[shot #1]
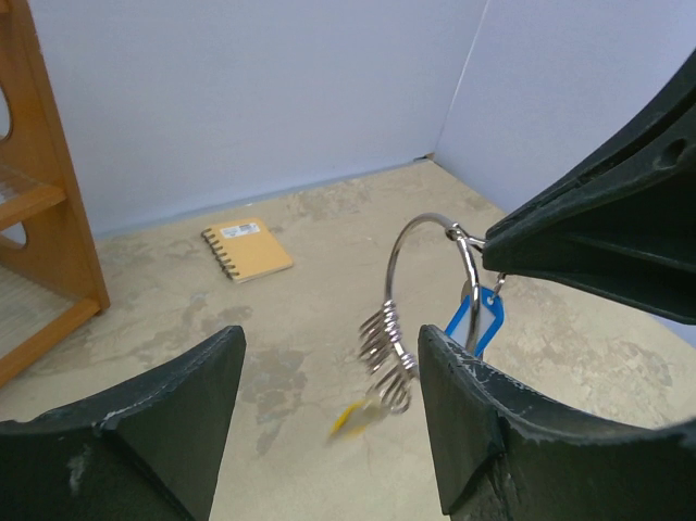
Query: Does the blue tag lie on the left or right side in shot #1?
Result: Right.
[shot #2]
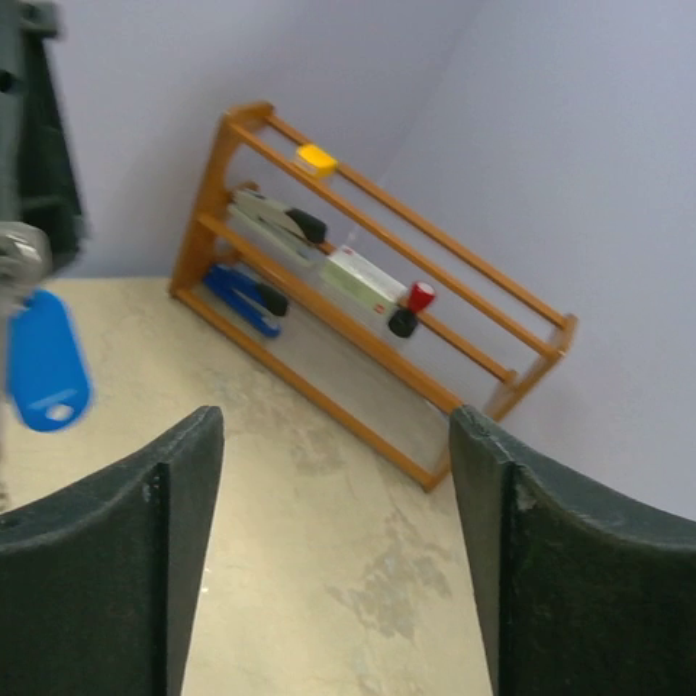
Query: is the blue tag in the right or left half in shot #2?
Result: Left.
